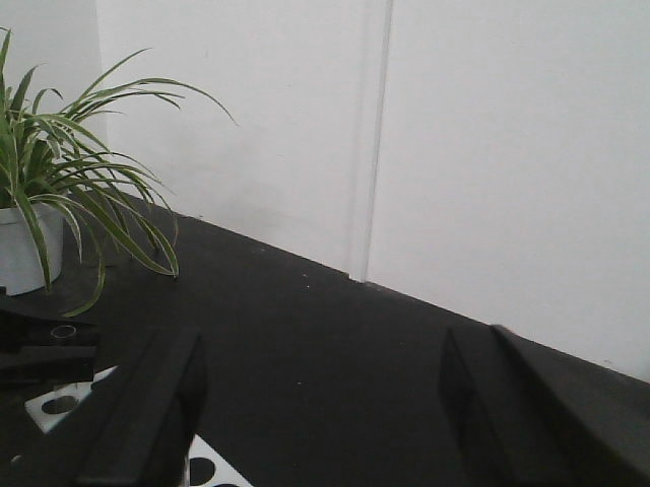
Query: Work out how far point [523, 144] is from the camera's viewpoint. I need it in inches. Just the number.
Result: 24.1
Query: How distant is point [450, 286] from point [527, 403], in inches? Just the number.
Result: 25.4
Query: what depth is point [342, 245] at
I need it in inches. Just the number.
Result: 32.2
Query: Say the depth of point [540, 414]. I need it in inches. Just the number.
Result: 3.3
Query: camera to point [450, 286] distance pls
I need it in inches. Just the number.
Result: 28.2
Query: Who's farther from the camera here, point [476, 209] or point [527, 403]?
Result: point [476, 209]
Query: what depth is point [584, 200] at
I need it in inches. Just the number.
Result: 23.0
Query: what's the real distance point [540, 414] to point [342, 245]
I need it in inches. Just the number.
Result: 28.9
